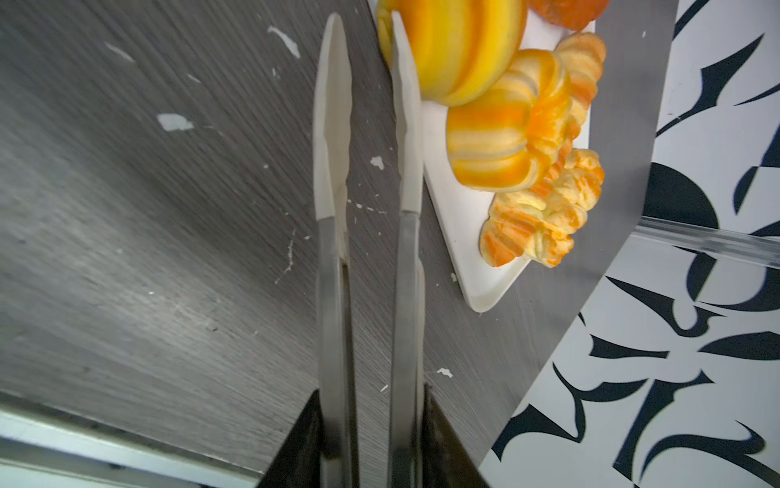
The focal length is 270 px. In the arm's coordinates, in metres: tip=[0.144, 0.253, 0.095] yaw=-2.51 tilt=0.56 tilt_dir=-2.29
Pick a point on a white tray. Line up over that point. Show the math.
White tray: at (461, 205)
Spot straight below the gripper: (291, 290)
Error right in the picture ≈ 0.148 m
Error up in the picture ≈ 0.032 m
Picture right, in the arm's axes = (cos(yaw), sin(yaw)) = (cos(-2.51), sin(-2.51)) = (-0.807, -0.590)
Picture up, in the arm's axes = (-sin(yaw), cos(yaw)) = (0.590, -0.807)
Move = error right × picture right + error up × picture up = 0.148 × (-0.807, -0.590) + 0.032 × (0.590, -0.807) = (-0.101, -0.113) m
New position = tip + move = (0.144, 0.253) + (-0.101, -0.113) = (0.043, 0.140) m
Distance to move = √((-0.101)² + (-0.113)²) = 0.152 m
Already lined up (within 0.02 m)? 0.152 ≥ 0.02, so no
